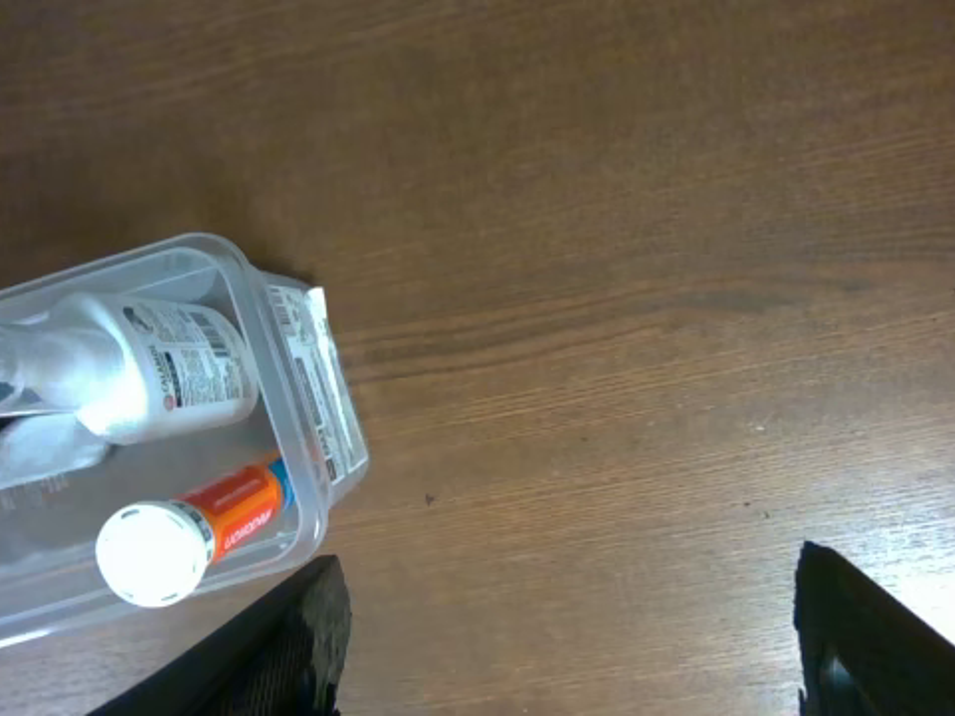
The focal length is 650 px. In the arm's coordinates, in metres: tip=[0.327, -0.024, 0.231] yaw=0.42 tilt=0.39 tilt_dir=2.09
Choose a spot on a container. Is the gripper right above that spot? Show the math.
Container: pixel (8, 583)
Spot straight below the gripper: (567, 405)
Gap right in the picture ≈ -0.313 m
Gap up in the picture ≈ -0.105 m
Picture right, in the arm's axes = (cos(yaw), sin(yaw)) = (cos(0.42), sin(0.42)) = (0.913, 0.408)
Picture up, in the arm's axes = (-sin(yaw), cos(yaw)) = (-0.408, 0.913)
Move = gap right × picture right + gap up × picture up = -0.313 × (0.913, 0.408) + (-0.105) × (-0.408, 0.913) = (-0.243, -0.224) m
Goal = tip + move = (0.327, -0.024) + (-0.243, -0.224) = (0.084, -0.248) m
Distance to move = √((-0.243)² + (-0.224)²) = 0.330 m
Lined up (within 0.02 m)? 0.330 ≥ 0.02, so no
